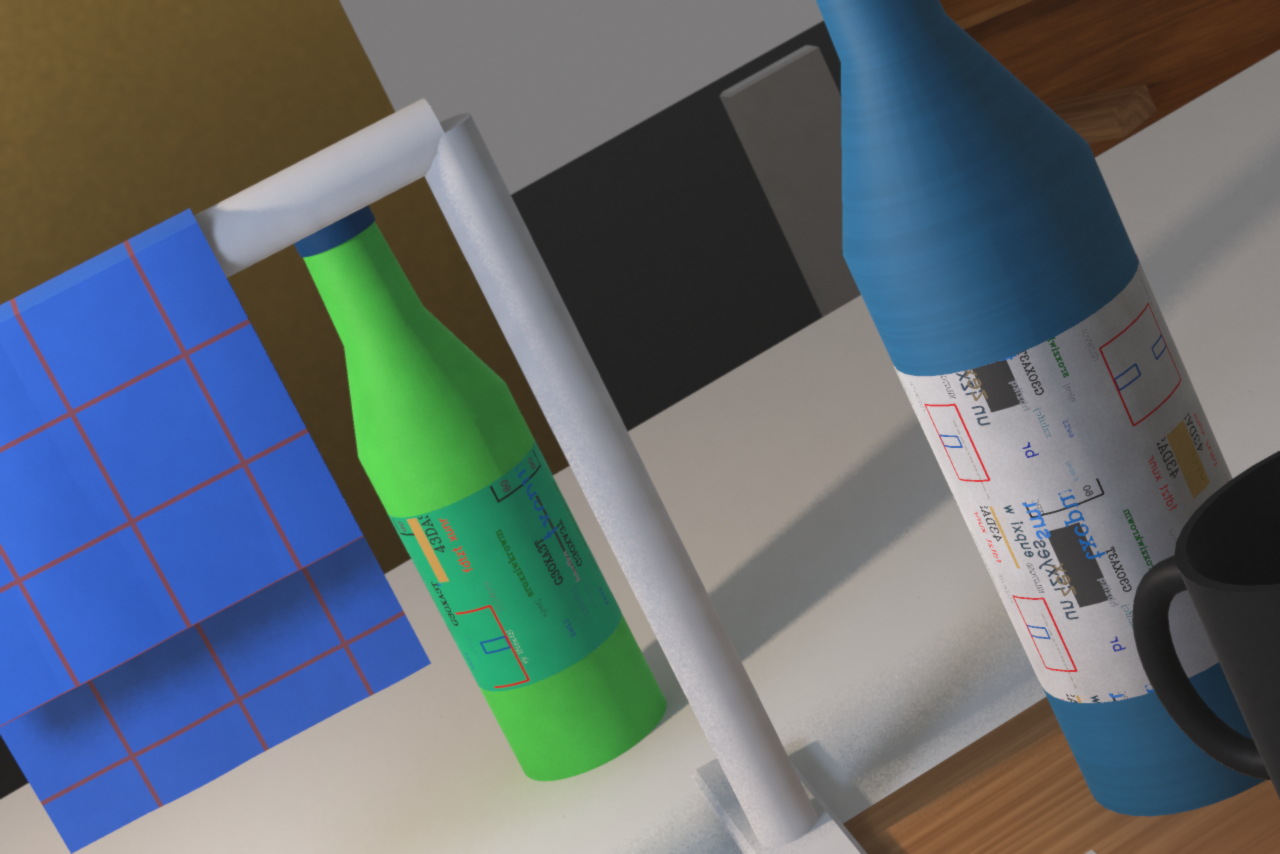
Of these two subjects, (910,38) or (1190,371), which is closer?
(910,38)

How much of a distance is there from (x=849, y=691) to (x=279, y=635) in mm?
236

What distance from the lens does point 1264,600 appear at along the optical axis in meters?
0.729

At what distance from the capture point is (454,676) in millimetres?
1247

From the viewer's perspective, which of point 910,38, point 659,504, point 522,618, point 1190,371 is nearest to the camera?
point 910,38

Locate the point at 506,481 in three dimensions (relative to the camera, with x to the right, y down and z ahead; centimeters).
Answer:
(-4.8, 2.0, 106.5)

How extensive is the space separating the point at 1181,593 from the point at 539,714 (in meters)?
0.315

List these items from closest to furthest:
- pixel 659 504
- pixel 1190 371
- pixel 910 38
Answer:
pixel 910 38, pixel 659 504, pixel 1190 371

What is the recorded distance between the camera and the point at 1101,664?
2.801ft

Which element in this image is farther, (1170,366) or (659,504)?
(659,504)

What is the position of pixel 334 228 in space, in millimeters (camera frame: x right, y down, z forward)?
(-107, -70, 1045)

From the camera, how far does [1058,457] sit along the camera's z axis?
0.829 meters

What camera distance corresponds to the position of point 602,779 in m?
1.081

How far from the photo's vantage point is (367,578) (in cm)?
91.2

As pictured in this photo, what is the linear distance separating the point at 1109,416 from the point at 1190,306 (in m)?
0.442

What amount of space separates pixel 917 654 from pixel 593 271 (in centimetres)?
356.9

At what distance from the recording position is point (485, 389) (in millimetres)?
1066

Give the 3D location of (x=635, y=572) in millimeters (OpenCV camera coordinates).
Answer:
(-1, 44, 907)

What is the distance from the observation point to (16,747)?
0.901 metres

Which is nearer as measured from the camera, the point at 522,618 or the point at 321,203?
the point at 321,203

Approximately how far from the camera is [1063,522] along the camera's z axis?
0.837m

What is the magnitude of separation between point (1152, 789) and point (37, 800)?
2.095ft

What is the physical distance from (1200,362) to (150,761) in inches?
19.10
